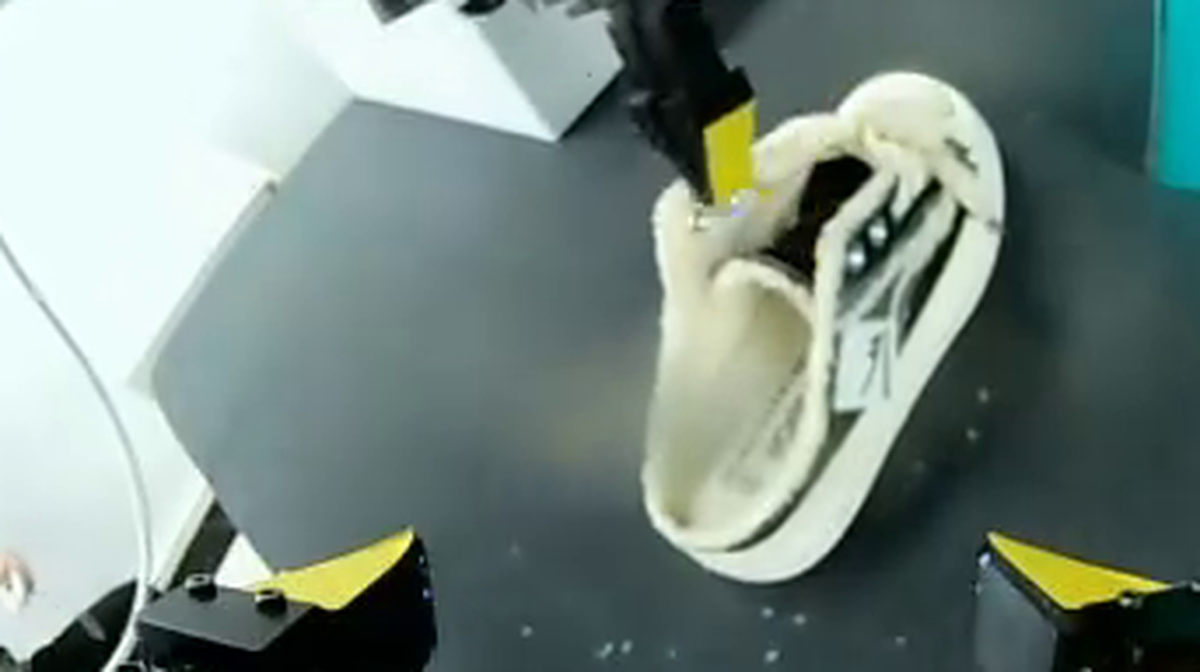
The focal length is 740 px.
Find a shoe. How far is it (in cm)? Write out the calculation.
Location: (809, 323)
Edge pixels: (653, 227), (929, 384)
Span in the image = √((929 - 653)² + (384 - 227)²) = 318 px
Physical span ≈ 13.1 cm
Distance from the camera = focal length × physical span / span in the image = 740 × 13.1 / 318 = 30.5 cm
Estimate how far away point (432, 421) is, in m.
0.418
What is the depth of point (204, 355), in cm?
58.7
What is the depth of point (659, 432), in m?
0.296
